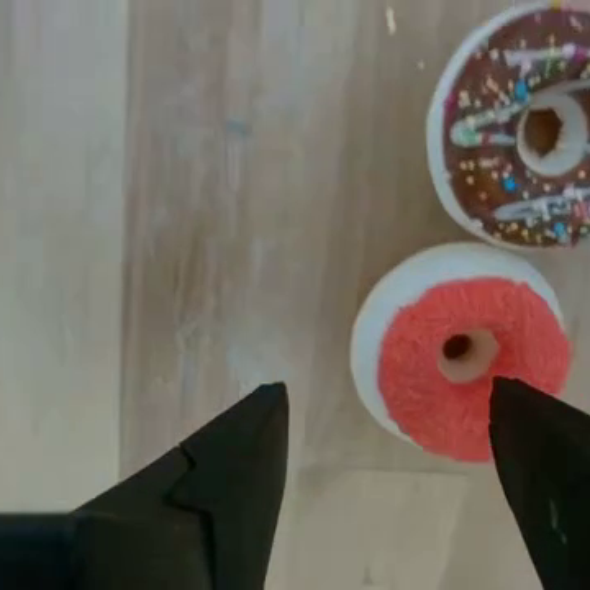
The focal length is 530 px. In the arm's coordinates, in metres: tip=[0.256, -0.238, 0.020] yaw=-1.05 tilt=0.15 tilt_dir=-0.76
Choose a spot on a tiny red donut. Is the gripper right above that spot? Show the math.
Tiny red donut: pixel (462, 348)
Spot straight below the gripper: (374, 371)
Error right in the picture ≈ 0.022 m
Error up in the picture ≈ 0.002 m
Picture right, in the arm's axes = (cos(yaw), sin(yaw)) = (cos(-1.05), sin(-1.05)) = (0.498, -0.867)
Picture up, in the arm's axes = (-sin(yaw), cos(yaw)) = (0.867, 0.498)
Move = error right × picture right + error up × picture up = 0.022 × (0.498, -0.867) + 0.002 × (0.867, 0.498) = (0.013, -0.018) m
New position = tip + move = (0.256, -0.238) + (0.013, -0.018) = (0.269, -0.256) m
Length of the move = √(0.013² + (-0.018)²) = 0.022 m
Lined up (within 0.02 m)? 0.022 ≥ 0.02, so no
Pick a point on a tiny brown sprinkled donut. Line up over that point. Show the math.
Tiny brown sprinkled donut: pixel (553, 128)
Spot straight below the gripper: (374, 371)
Error right in the picture ≈ 0.042 m
Error up in the picture ≈ 0.051 m
Picture right, in the arm's axes = (cos(yaw), sin(yaw)) = (cos(-1.05), sin(-1.05)) = (0.498, -0.867)
Picture up, in the arm's axes = (-sin(yaw), cos(yaw)) = (0.867, 0.498)
Move = error right × picture right + error up × picture up = 0.042 × (0.498, -0.867) + 0.051 × (0.867, 0.498) = (0.065, -0.011) m
New position = tip + move = (0.256, -0.238) + (0.065, -0.011) = (0.321, -0.249) m
Length of the move = √(0.065² + (-0.011)²) = 0.066 m
Lined up before moving (within 0.02 m)? 0.066 ≥ 0.02, so no
